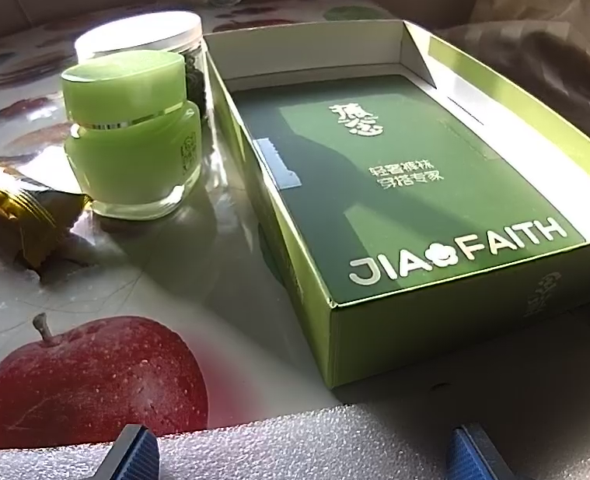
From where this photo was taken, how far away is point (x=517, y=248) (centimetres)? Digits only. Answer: 17.8
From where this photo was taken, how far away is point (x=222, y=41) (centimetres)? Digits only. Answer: 29.2
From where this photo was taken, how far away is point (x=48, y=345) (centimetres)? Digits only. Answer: 14.9
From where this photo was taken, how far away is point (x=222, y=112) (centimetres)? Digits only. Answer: 22.6
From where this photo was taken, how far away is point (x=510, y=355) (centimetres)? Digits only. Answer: 14.1
